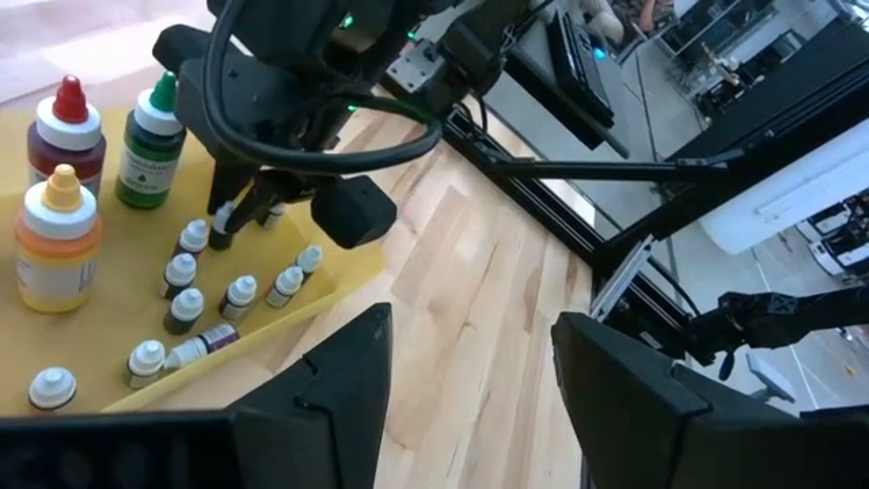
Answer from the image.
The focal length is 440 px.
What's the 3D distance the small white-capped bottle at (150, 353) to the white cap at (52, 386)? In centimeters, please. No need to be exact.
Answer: 4cm
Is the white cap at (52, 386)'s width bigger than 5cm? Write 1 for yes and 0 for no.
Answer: 0
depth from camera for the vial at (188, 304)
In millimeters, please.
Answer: 281mm
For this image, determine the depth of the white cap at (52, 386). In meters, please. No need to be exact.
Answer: 0.22m
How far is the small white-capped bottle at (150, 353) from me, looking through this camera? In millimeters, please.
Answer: 257mm
